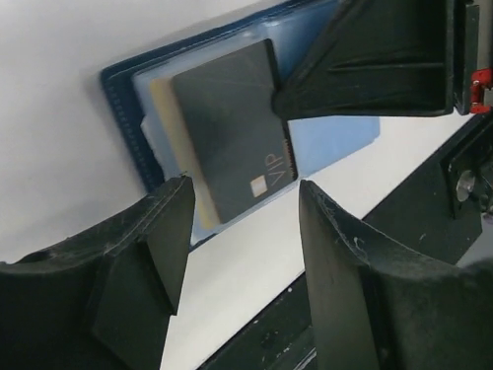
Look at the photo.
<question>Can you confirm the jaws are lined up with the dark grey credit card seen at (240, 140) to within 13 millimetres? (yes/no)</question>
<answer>no</answer>
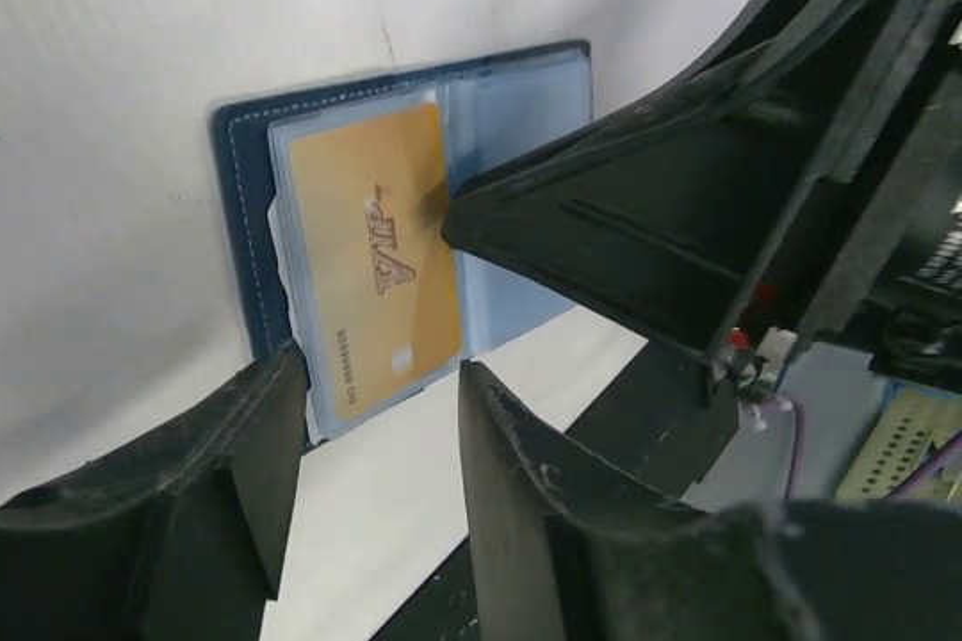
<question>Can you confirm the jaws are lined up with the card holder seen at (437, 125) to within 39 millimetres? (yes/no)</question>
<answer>yes</answer>
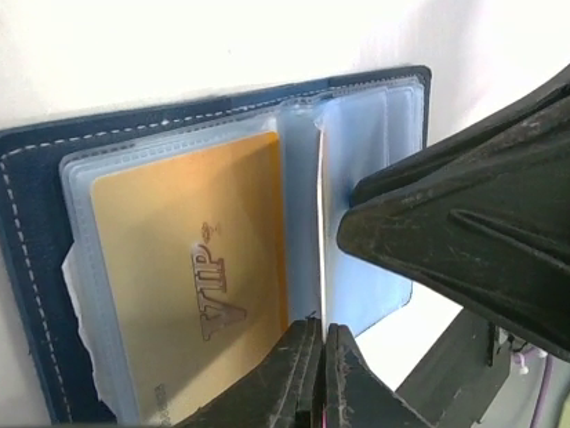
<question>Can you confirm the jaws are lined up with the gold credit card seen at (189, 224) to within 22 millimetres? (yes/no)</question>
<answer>no</answer>
